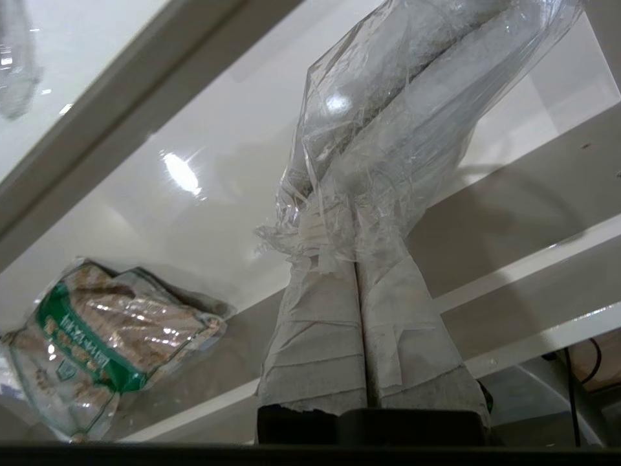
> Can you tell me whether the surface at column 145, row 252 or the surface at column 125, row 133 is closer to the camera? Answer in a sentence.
The surface at column 145, row 252 and the surface at column 125, row 133 differ in depth, and the closer of them is the surface at column 125, row 133.
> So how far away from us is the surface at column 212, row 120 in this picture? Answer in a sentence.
In this image, the depth of the surface at column 212, row 120 is roughly 16.2 inches.
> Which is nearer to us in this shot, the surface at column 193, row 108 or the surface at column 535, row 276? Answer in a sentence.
Comparing the surface at column 193, row 108 and the surface at column 535, row 276, the smaller distance from the camera belongs to the surface at column 535, row 276.
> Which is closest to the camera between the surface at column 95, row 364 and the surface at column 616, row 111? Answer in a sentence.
Between the surface at column 616, row 111 and the surface at column 95, row 364, the nearer to the camera turns out to be the surface at column 616, row 111.
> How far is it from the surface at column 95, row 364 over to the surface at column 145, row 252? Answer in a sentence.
In the real scene, the surface at column 95, row 364 and the surface at column 145, row 252 are separated by 6.1 inches, point to point.
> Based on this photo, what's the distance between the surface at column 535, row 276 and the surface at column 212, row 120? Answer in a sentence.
Between the surface at column 535, row 276 and the surface at column 212, row 120, the distance is 12.4 inches.
